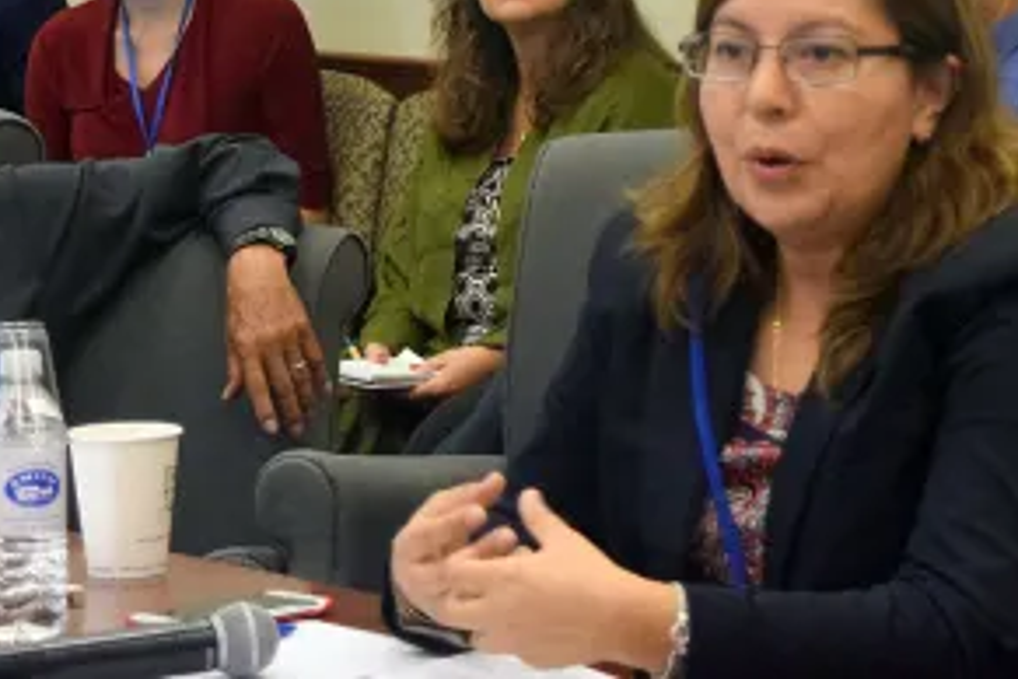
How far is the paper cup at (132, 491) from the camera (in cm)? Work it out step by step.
Edges: (123, 421), (123, 580)
Physical span ≈ 12.9 cm
Apparent span = 580 - 421 = 159 px
Focal length ≈ 4880 px
Distance = focal length × physical span / apparent span = 4880 × 12.9 / 159 = 395.9 cm
